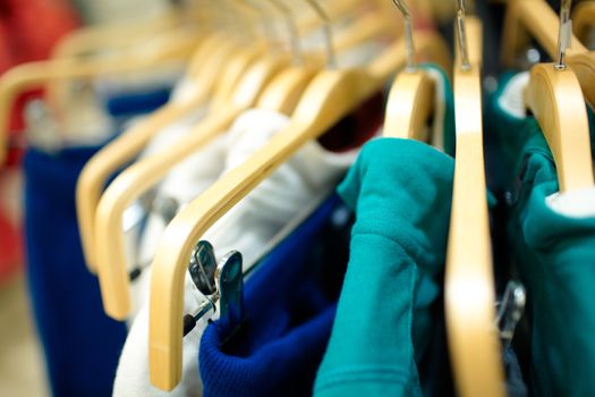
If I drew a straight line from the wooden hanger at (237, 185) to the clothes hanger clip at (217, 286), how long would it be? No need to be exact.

approx. 7 cm

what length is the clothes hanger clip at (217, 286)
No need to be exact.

approx. 5 cm

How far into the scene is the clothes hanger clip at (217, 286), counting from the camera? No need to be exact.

approx. 44 cm

